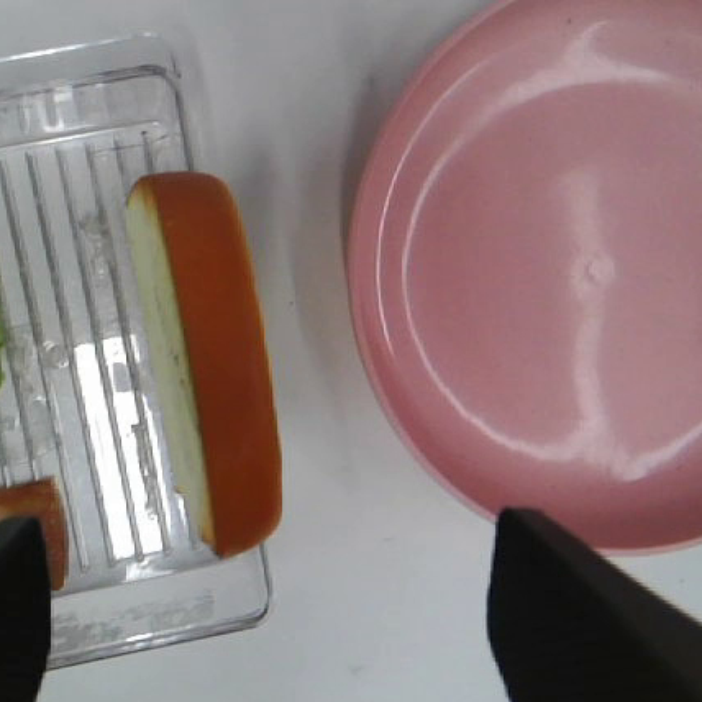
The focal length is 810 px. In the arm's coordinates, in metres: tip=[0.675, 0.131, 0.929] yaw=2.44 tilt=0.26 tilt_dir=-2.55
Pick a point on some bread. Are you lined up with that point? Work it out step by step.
Bread: pixel (212, 360)
Spot straight below the gripper: (239, 463)
Gap right in the image ≈ -0.007 m
Gap up in the image ≈ 0.023 m
Image right, in the arm's axes = (cos(yaw), sin(yaw)) = (cos(2.44), sin(2.44)) = (-0.764, 0.645)
Image up, in the arm's axes = (-sin(yaw), cos(yaw)) = (-0.645, -0.764)
Move = gap right · image right + gap up · image up = -0.007 · (-0.764, 0.645) + 0.023 · (-0.645, -0.764) = (-0.009, -0.022) m
Goal = tip + move = (0.675, 0.131) + (-0.009, -0.022) = (0.666, 0.109) m
Distance to move = √((-0.009)² + (-0.022)²) = 0.024 m
Lined up (within 0.02 m)? 0.024 ≥ 0.02, so no
